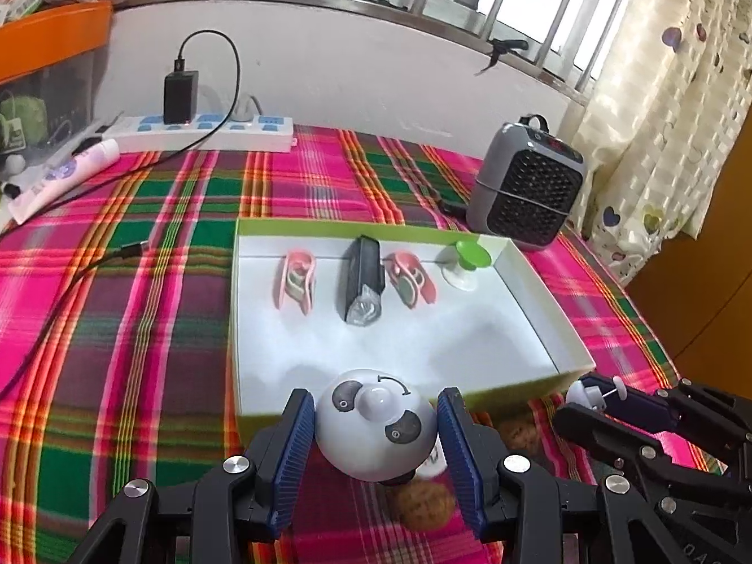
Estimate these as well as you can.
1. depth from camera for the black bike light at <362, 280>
0.221m.
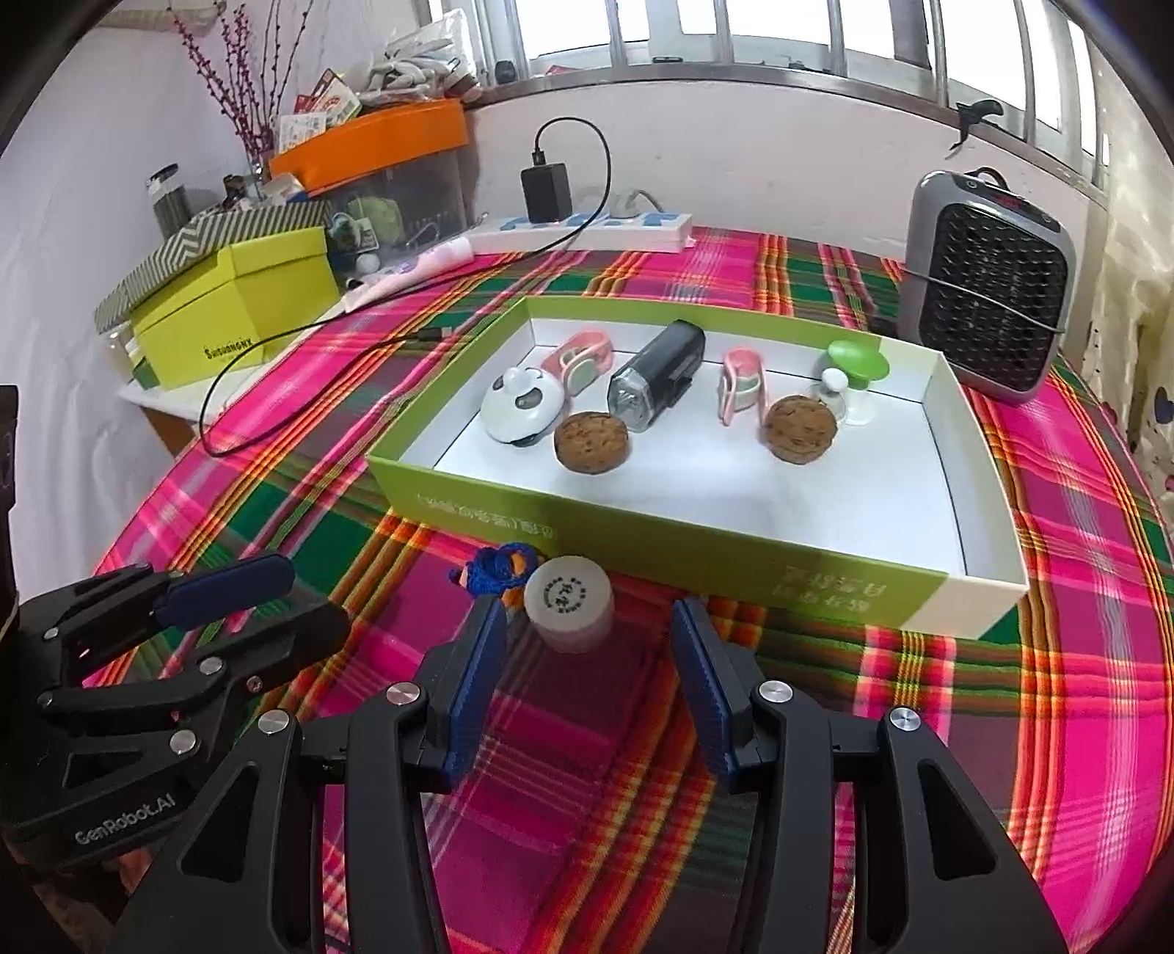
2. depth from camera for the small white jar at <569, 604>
0.129m.
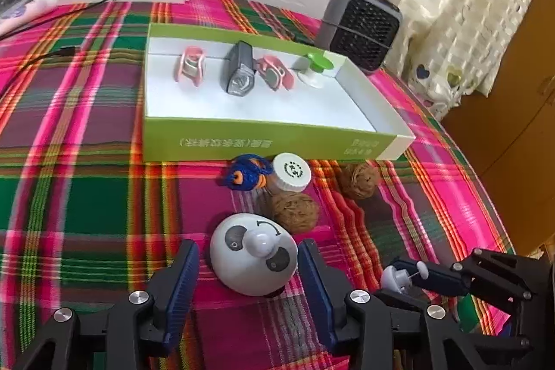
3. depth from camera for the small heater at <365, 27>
0.299m.
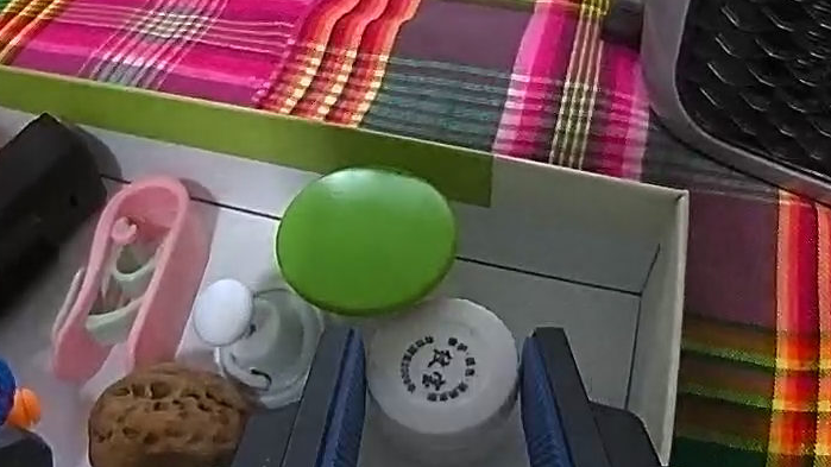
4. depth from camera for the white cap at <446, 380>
0.119m.
